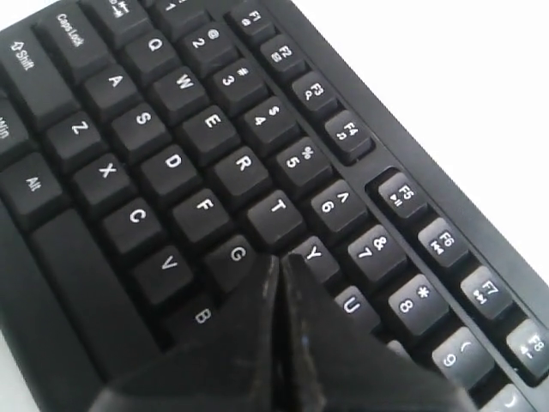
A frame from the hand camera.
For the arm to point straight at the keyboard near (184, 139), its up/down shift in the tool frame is 3.9 centimetres up.
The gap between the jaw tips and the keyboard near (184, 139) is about 6.4 centimetres.
